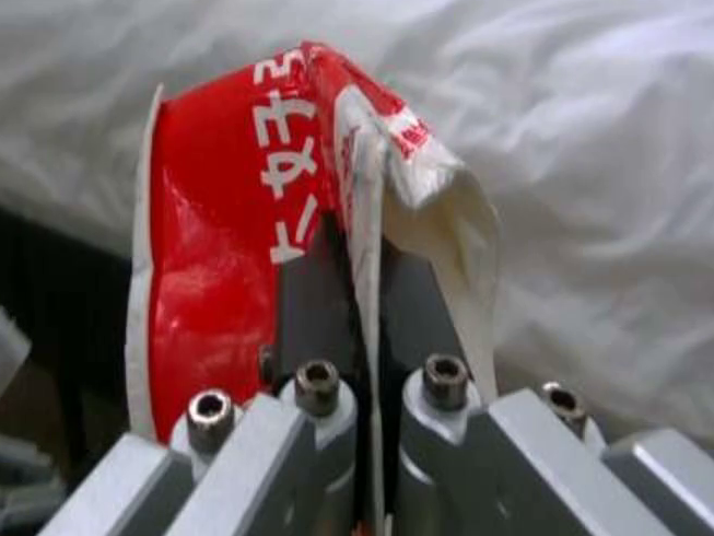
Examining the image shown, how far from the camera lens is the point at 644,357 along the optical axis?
1.170 feet

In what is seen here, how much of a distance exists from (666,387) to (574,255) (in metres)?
0.085

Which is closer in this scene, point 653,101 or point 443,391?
point 443,391

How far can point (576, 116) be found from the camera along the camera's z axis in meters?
0.346

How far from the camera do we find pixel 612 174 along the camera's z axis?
342mm

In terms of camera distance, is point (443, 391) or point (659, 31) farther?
point (659, 31)

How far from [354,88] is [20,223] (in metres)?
0.524

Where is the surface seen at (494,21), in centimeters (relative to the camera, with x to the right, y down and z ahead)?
(9.9, -13.4, 39.1)

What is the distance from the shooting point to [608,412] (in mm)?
367

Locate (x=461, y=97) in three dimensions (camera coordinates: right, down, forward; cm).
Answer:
(6.9, -8.6, 36.0)

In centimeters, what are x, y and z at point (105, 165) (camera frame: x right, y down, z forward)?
(-21.4, -6.6, 43.2)

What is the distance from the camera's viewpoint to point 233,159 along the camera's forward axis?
0.473ft

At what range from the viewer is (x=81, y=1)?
43.3 centimetres

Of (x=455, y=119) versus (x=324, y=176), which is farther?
(x=455, y=119)

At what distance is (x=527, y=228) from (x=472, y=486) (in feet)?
0.932

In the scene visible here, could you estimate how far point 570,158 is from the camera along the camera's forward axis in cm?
34.2

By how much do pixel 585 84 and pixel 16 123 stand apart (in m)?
0.466

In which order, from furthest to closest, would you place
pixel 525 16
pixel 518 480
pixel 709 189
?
pixel 525 16, pixel 709 189, pixel 518 480

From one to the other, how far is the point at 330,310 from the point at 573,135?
0.918 ft

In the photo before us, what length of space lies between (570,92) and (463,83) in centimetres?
6.6

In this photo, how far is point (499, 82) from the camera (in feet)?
1.188

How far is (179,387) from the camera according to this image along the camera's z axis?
0.131 meters

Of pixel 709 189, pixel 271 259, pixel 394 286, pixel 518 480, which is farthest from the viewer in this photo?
pixel 709 189
